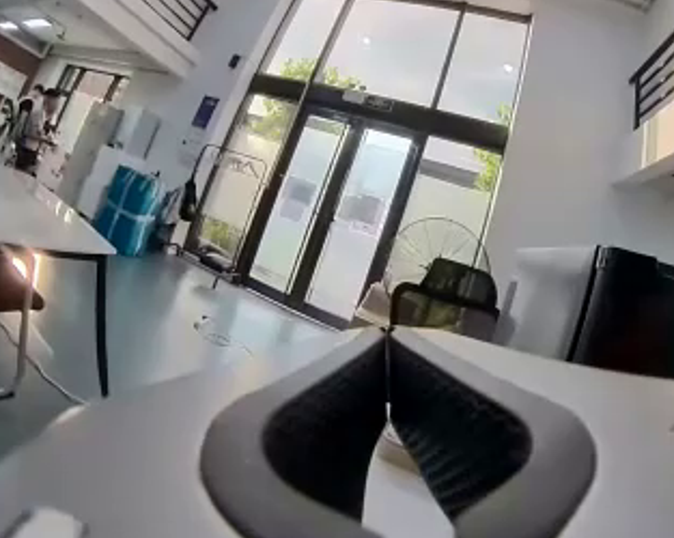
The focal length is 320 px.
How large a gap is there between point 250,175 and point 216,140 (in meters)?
0.672

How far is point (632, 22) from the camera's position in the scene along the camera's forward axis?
2.188 m

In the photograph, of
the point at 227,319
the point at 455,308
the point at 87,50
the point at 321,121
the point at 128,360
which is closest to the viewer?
the point at 455,308

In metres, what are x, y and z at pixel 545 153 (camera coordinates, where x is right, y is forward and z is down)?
(2.115, 2.734, -1.070)

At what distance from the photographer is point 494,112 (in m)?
3.049

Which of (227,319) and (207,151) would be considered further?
(207,151)

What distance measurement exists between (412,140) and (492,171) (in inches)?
37.80

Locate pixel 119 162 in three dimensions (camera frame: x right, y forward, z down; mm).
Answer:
(-2952, 3869, -1243)

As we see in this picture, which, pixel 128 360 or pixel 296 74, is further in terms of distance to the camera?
pixel 296 74

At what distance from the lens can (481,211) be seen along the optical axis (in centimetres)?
319.5

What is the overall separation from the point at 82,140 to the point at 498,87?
5864mm

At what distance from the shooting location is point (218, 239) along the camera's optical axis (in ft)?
13.847

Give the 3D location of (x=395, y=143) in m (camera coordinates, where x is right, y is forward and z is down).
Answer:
(0.650, 3.449, -1.412)

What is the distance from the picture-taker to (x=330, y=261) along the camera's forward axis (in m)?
3.744

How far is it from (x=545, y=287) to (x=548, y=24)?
4055mm

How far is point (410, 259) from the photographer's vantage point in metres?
2.978

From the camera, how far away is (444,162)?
3284 millimetres

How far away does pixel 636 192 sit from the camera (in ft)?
8.039

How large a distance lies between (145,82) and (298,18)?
2.681 meters

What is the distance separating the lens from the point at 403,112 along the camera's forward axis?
10.964 feet

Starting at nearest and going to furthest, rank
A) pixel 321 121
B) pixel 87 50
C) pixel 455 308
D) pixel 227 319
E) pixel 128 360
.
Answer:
1. pixel 455 308
2. pixel 128 360
3. pixel 227 319
4. pixel 321 121
5. pixel 87 50

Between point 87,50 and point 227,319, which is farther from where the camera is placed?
point 87,50

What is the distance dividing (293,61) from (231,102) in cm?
104.6
